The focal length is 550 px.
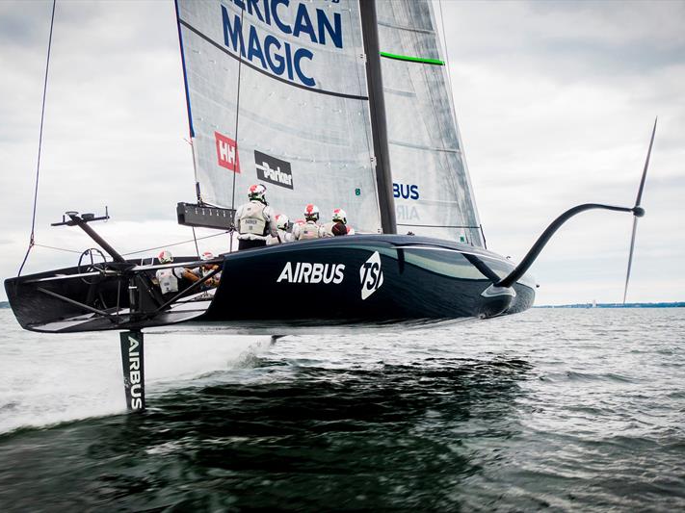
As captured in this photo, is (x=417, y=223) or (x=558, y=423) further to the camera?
(x=417, y=223)

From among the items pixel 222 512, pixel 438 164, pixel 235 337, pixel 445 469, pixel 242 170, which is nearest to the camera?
pixel 222 512

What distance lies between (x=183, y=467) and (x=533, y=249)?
438cm

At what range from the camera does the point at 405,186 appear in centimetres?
957

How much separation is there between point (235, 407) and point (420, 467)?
9.96 feet

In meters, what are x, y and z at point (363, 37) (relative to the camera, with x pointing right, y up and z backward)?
(0.33, 3.44, -8.66)

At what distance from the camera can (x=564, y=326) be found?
36.4 meters

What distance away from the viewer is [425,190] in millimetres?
9731

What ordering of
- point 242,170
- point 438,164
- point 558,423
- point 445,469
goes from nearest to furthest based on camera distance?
point 445,469 → point 558,423 → point 242,170 → point 438,164

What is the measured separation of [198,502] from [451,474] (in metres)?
1.73

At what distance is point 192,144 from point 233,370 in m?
4.67

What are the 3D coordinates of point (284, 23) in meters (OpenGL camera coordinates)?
(-0.88, 3.57, -8.48)

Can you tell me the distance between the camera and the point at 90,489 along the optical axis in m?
3.80

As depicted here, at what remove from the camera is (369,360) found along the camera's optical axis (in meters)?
12.8

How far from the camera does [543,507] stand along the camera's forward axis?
3346 mm

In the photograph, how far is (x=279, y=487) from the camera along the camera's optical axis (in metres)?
3.69

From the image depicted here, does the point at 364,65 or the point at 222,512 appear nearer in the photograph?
the point at 222,512

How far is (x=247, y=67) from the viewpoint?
8316mm

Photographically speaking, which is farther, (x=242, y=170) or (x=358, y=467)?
(x=242, y=170)

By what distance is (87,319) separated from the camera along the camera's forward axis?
6693 mm

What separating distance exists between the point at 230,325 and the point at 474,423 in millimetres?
2746

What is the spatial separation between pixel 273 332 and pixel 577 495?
5.49 meters

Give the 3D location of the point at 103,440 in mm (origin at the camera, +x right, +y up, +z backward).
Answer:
(-2187, -1684, -5084)
